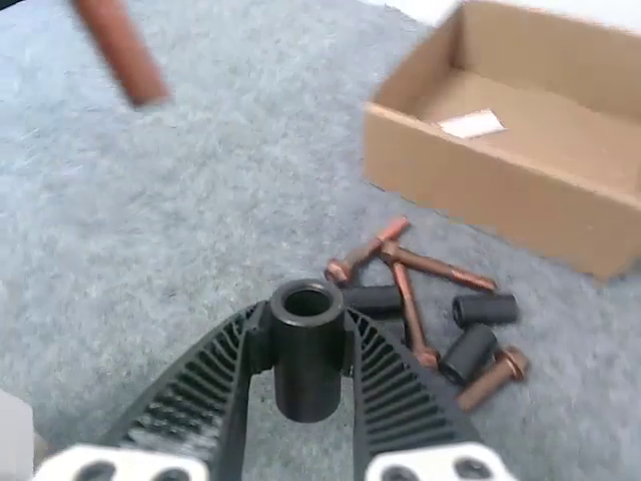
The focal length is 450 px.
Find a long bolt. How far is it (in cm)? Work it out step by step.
Pixel: (393, 253)
Edge pixels: (380, 248), (492, 291)
Apparent span = √((492 - 380)² + (291 - 248)²) = 120 px
Physical span ≈ 7.6 cm
Distance = focal length · physical span / apparent span = 450 · 7.6 / 120 = 28.5 cm
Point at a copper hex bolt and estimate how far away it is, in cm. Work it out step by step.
Pixel: (511, 366)
Edge pixels: (470, 410), (522, 353)
Apparent span = √((522 - 470)² + (410 - 353)²) = 77 px
Physical span ≈ 4.3 cm
Distance = focal length · physical span / apparent span = 450 · 4.3 / 77 = 25.1 cm
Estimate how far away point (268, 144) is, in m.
0.38
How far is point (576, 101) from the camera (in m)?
0.40
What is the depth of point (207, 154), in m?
0.38
